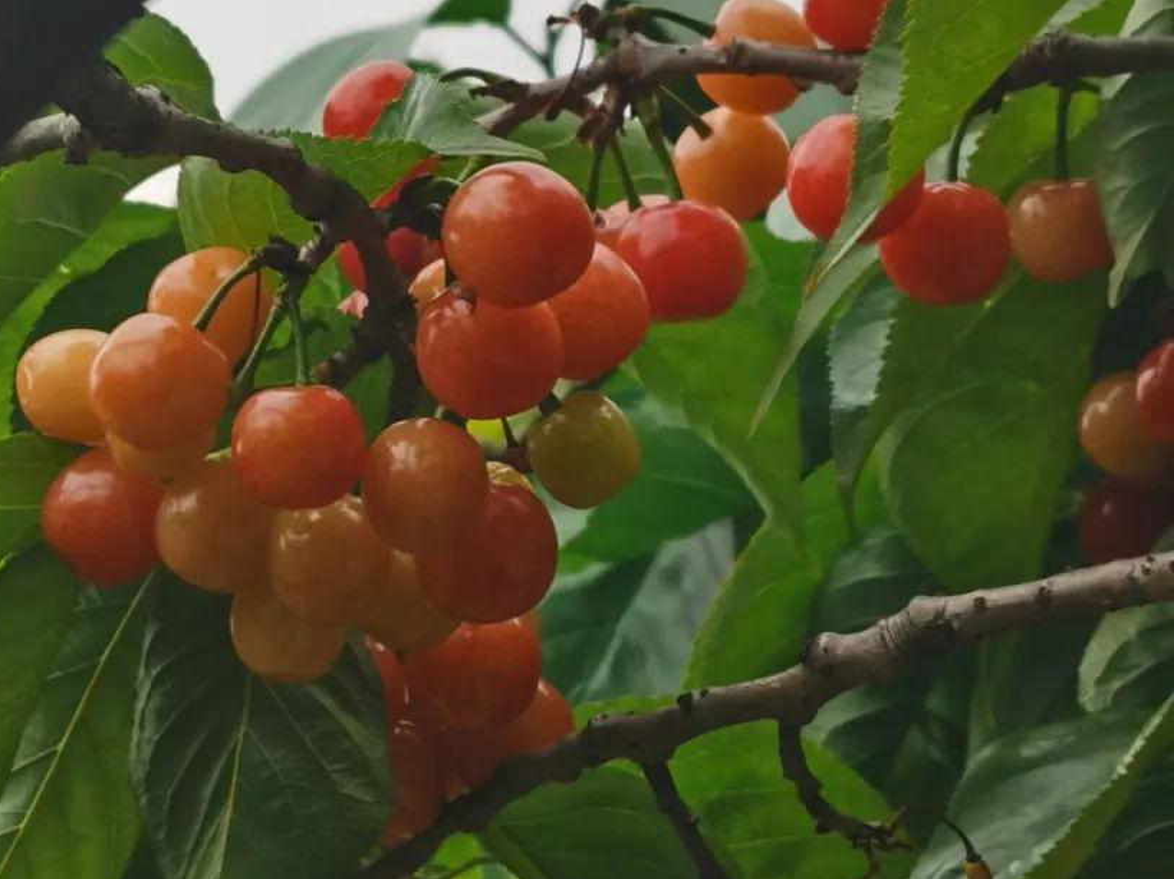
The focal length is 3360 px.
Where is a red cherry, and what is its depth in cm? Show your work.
Pixel: (486, 354)
Edges: (414, 341), (561, 368)
Apparent span = sqrt((561 - 414)**2 + (368 - 341)**2) = 149 px
Physical span ~ 1.7 cm
Depth = focal length * physical span / apparent span = 3360 * 1.7 / 149 = 38.3 cm
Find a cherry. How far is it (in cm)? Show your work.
Pixel: (518, 233)
Edges: (441, 240), (592, 227)
Apparent span = sqrt((592 - 441)**2 + (240 - 227)**2) = 152 px
Physical span ~ 1.7 cm
Depth = focal length * physical span / apparent span = 3360 * 1.7 / 152 = 37.6 cm
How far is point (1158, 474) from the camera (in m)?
0.465
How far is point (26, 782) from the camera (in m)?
0.424
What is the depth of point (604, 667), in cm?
59.4
